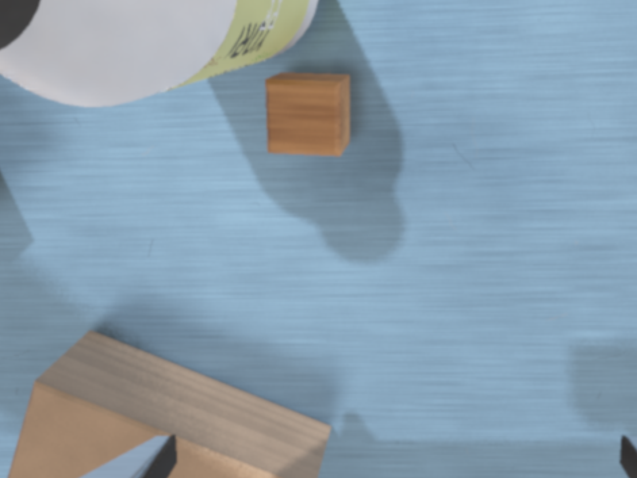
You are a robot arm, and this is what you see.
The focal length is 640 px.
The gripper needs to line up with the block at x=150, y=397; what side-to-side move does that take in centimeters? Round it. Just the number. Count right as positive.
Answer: -9
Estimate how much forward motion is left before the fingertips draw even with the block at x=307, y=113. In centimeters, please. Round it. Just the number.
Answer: 7
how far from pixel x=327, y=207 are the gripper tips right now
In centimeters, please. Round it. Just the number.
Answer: 11
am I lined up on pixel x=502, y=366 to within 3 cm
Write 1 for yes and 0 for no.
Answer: 0
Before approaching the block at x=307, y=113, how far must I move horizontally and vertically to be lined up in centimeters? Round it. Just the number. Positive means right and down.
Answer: (-3, -8)
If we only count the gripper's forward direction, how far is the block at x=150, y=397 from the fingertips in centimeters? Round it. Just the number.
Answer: 9
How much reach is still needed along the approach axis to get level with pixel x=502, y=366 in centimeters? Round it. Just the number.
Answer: 10
